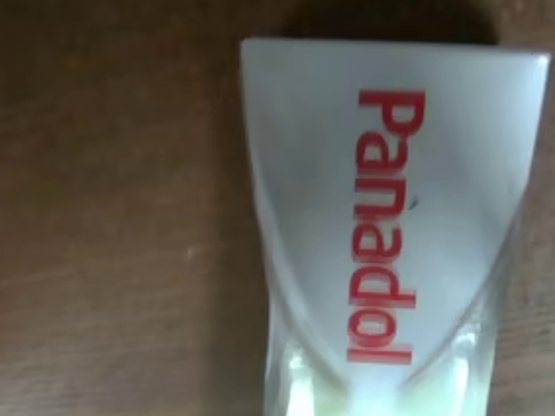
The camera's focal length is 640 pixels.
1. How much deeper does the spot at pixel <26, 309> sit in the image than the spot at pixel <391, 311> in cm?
5.0 centimeters.
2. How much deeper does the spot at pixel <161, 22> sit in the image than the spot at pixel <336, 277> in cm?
2.5 centimeters.
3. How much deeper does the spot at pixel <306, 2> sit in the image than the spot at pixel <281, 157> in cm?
2.0 centimeters.
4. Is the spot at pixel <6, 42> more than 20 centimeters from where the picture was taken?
No
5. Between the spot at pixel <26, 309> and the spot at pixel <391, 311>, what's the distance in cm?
Around 9.7 centimeters.
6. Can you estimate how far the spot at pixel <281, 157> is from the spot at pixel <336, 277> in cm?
Best guess: 2.3 centimeters.
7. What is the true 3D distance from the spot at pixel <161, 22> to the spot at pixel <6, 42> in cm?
Approximately 3.5 centimeters.
